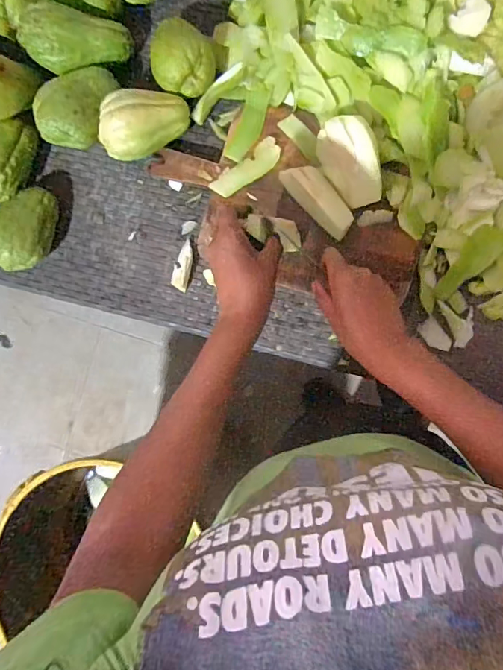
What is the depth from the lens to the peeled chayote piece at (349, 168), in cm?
57.1
